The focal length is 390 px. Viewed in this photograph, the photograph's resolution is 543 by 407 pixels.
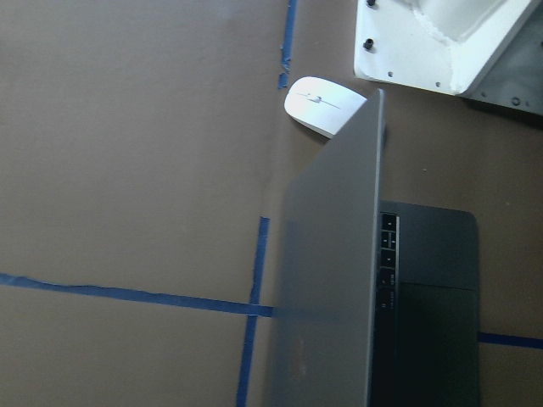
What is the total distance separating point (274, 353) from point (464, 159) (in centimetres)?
30.2

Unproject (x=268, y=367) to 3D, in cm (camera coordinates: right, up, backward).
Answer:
(-0.3, -14.5, -35.4)

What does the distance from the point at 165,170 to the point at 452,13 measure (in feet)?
1.184

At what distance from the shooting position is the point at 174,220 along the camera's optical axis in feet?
1.252

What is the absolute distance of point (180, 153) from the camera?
398 mm

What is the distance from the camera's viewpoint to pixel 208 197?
39.2 centimetres

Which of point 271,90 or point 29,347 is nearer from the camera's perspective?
point 29,347

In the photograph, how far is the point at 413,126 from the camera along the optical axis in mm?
449

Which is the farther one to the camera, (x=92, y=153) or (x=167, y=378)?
(x=92, y=153)

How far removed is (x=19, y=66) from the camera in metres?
0.389

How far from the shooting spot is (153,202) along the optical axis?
1.253 feet

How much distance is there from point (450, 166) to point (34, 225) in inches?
16.99

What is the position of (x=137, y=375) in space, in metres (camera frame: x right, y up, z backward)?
(-0.118, -0.149, -0.346)

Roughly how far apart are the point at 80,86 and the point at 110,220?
0.142 m

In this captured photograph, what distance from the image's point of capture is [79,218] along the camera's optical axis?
0.368m

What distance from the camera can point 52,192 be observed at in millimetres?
368

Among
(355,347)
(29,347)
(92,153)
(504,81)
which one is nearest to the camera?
(355,347)

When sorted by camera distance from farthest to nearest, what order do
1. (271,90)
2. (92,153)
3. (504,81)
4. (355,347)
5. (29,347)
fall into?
(504,81) → (271,90) → (92,153) → (29,347) → (355,347)

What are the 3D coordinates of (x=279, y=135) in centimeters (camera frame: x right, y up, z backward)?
(0.8, 7.5, -42.1)

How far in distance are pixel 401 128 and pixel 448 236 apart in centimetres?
12.9

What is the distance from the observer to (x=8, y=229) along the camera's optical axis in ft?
1.164

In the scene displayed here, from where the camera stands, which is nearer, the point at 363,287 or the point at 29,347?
the point at 363,287

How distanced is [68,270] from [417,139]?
383mm
